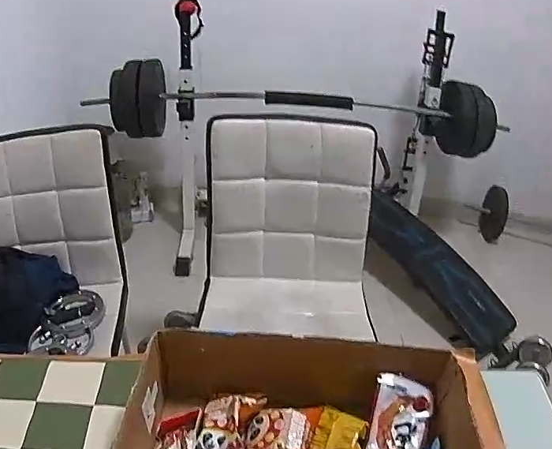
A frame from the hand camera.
Query: From the camera, how far is the spot at (172,226)? In metres, please.
Result: 2.2
Query: Can you tell how far the spot at (400,56) is from the camera? In metres, please.
Result: 2.1
Query: Out of the spot at (443,443) and the spot at (480,251), which is closer in?
Result: spot at (443,443)
Query: how far is the spot at (39,256) from the spot at (443,443) in real life
In metres, please.
Result: 1.0
